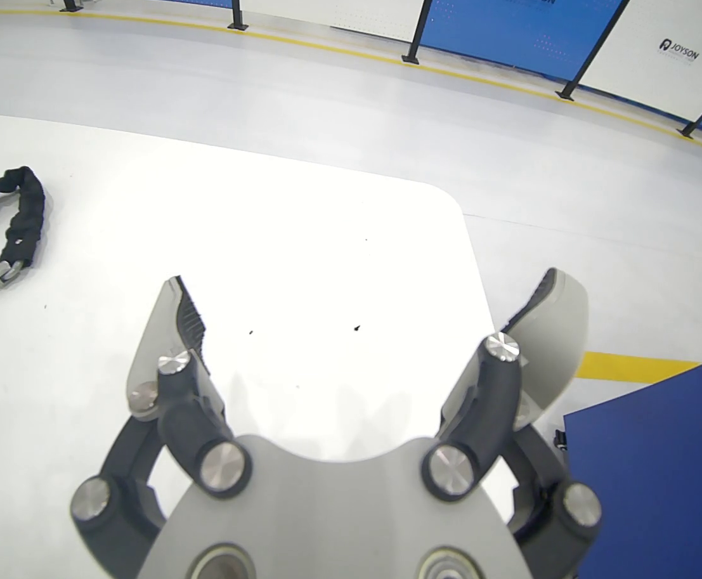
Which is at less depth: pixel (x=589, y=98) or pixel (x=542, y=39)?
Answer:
pixel (x=542, y=39)
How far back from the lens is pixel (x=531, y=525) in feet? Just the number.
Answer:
0.2
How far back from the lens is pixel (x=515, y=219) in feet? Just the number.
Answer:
4.6
